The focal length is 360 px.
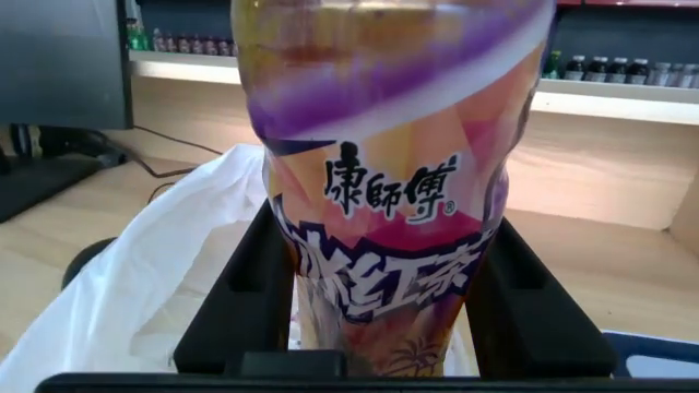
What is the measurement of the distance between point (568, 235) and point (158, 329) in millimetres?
449

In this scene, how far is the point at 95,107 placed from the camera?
0.408m

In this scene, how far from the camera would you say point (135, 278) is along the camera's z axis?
0.233 metres

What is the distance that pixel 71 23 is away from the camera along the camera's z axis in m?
0.390

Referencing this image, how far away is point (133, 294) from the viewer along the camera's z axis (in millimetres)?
231

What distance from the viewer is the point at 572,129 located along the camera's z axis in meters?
0.435

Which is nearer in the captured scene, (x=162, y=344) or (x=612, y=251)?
(x=162, y=344)

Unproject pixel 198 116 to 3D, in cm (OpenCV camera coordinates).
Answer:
(-23.4, -12.6, 56.1)

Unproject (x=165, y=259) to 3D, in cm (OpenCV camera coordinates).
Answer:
(-13.4, 4.7, 26.3)

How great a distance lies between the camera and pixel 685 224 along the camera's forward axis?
44.2 cm

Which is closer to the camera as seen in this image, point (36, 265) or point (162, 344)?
point (162, 344)

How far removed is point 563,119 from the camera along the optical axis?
17.08 inches

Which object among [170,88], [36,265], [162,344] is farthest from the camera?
[170,88]

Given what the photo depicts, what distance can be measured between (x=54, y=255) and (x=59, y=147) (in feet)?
1.037

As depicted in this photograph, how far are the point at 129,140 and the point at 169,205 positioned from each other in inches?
16.92

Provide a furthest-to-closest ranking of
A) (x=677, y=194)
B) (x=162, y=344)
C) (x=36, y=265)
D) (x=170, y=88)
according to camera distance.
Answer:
(x=170, y=88), (x=677, y=194), (x=36, y=265), (x=162, y=344)

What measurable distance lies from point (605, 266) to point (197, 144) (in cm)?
58.5

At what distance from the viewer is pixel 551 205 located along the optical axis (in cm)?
47.9

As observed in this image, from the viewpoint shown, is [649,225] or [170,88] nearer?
[649,225]

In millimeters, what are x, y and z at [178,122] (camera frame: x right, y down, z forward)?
(-271, -119, 576)

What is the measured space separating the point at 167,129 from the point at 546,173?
0.574m

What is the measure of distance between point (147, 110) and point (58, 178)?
161 millimetres

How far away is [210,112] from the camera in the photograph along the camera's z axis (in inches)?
21.78
